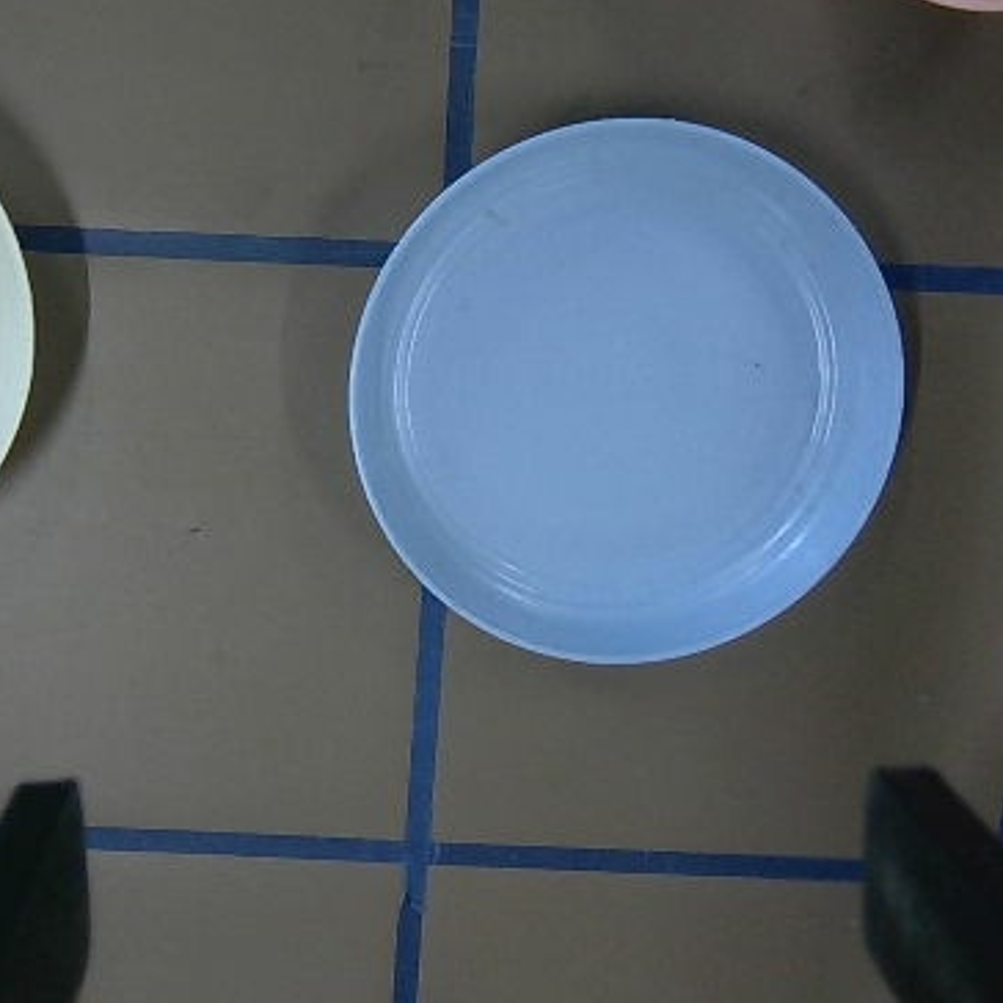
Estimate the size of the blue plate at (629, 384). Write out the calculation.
Physical span: about 20.0 cm
Opposite edges: (351, 391), (902, 391)
Span in pixels = 902 - 351 = 551 px
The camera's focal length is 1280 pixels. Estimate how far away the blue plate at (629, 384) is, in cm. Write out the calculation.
Distance = focal length * physical span / span in pixels = 1280 * 20.0 / 551 = 46.5 cm
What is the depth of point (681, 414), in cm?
48.5
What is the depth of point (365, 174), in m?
0.475
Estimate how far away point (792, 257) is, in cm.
47.0
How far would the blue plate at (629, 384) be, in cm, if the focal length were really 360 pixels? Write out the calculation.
Distance = focal length * physical span / span in pixels = 360 * 20.0 / 551 = 13.1 cm
